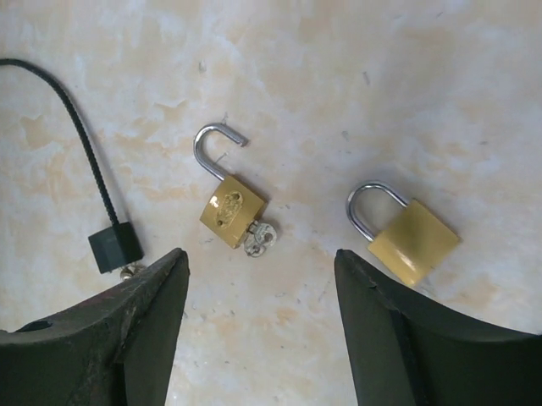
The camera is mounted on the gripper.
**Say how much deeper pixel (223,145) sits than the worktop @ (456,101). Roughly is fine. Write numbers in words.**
Two inches.

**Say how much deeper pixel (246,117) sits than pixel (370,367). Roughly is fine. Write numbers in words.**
Five inches.

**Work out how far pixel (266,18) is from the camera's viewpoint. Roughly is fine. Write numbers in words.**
Eight inches.

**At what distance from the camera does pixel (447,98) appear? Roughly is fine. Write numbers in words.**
Seven inches.

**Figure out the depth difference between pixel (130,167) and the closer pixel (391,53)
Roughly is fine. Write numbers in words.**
Three inches.

